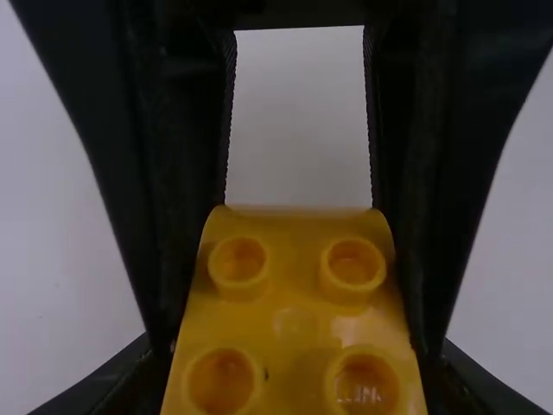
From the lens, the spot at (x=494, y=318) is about 10.8 centimeters away.
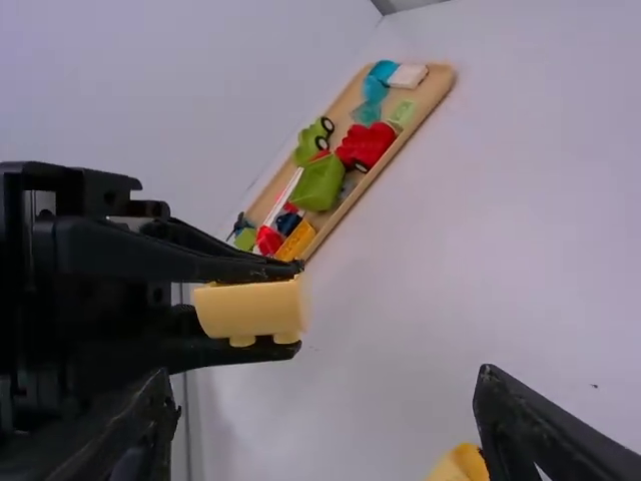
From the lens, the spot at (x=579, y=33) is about 35.8 centimeters away.
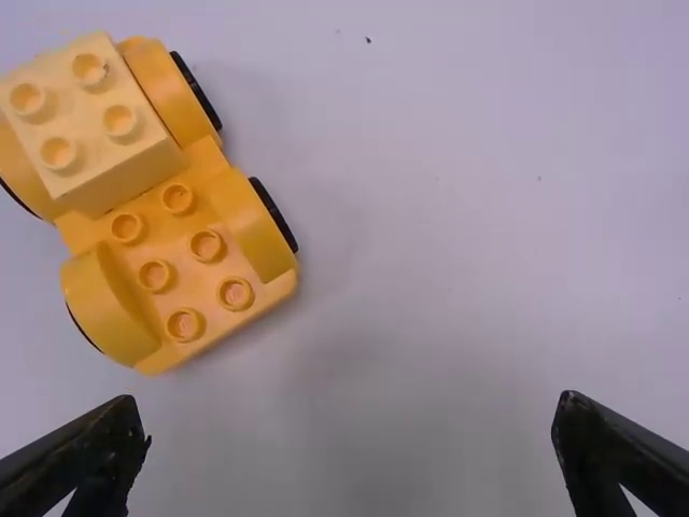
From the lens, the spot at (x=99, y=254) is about 11.0 centimeters away.
